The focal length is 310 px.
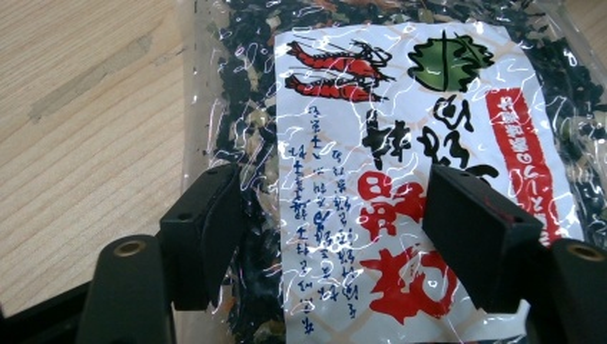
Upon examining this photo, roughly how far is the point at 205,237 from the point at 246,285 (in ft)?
0.092

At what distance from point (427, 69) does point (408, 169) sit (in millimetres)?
37

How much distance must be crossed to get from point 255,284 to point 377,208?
41mm

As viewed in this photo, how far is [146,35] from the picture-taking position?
147mm

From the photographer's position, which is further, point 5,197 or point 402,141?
point 5,197

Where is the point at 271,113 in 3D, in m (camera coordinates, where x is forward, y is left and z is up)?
(0.102, 0.011, 0.019)

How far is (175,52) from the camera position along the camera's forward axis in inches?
5.67

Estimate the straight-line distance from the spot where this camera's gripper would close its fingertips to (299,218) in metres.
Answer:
0.026

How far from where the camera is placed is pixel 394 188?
9.4cm

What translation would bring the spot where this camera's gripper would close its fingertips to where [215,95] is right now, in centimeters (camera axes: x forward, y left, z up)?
(0.2, 4.2, 3.6)

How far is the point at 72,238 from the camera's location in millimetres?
117

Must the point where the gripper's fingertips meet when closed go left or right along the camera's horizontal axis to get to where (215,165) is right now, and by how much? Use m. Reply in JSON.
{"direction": "left", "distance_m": 0.039}

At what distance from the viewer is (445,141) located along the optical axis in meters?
0.098

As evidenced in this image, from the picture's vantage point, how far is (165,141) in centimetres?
13.0

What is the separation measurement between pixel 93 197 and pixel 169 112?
0.149 feet

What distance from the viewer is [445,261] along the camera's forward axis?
8.3 cm

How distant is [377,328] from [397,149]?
0.052m

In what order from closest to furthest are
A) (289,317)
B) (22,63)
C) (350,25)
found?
(289,317), (350,25), (22,63)

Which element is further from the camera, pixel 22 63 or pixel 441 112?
pixel 22 63

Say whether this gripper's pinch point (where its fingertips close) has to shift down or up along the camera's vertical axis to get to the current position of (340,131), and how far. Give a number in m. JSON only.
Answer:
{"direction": "up", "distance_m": 0.020}

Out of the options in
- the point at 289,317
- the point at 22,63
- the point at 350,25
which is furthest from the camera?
the point at 22,63

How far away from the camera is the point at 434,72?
0.106 m

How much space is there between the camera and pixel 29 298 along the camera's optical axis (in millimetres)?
110

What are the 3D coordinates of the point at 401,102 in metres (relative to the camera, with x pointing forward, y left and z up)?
(0.102, -0.032, 0.023)

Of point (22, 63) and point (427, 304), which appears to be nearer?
point (427, 304)

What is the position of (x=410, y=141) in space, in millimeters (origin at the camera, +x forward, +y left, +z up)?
(98, -33, 10)

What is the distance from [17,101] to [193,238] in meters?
0.131
